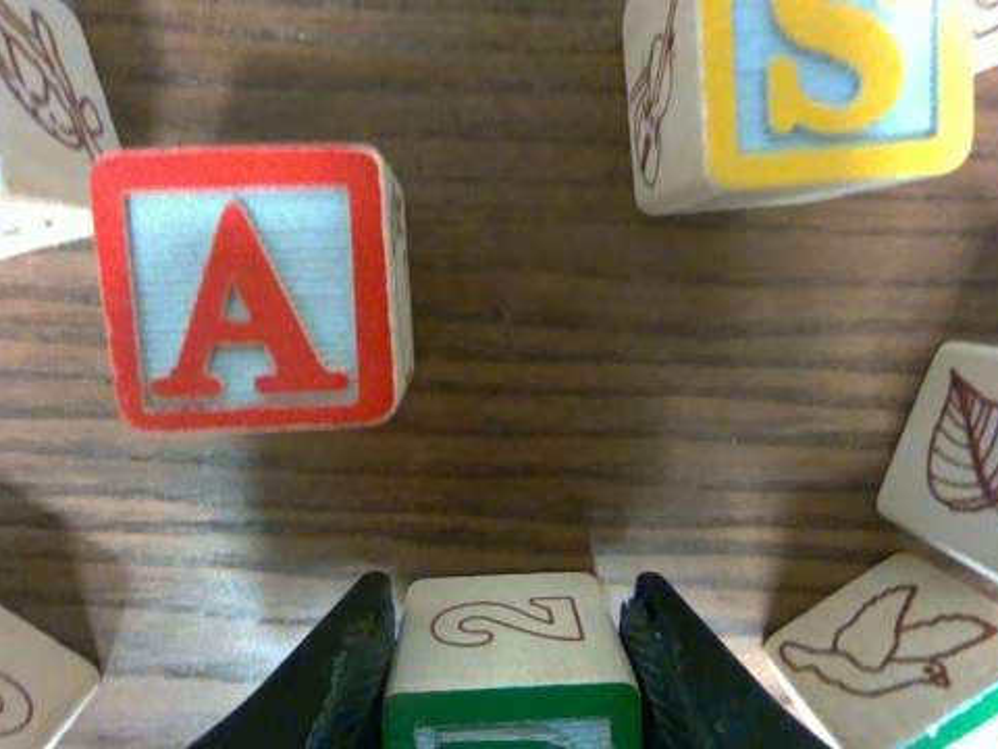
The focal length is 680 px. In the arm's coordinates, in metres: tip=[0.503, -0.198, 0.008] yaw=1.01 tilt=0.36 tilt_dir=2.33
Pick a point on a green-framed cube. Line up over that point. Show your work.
Green-framed cube: pixel (508, 646)
Going straight down, the gripper lands at: (495, 614)
Offset right in the picture ≈ 0.000 m
Offset up in the picture ≈ 0.004 m
Picture right, in the arm's axes = (cos(yaw), sin(yaw)) = (cos(1.01), sin(1.01)) = (0.532, 0.847)
Picture up, in the arm's axes = (-sin(yaw), cos(yaw)) = (-0.847, 0.532)
Move = offset right × picture right + offset up × picture up = 0.000 × (0.532, 0.847) + 0.004 × (-0.847, 0.532) = (-0.003, 0.002) m
New position = tip + move = (0.503, -0.198) + (-0.003, 0.002) = (0.500, -0.196) m
Length of the move = √((-0.003)² + 0.002²) = 0.004 m
Lined up before the move (within 0.02 m)? 0.004 < 0.02, so yes
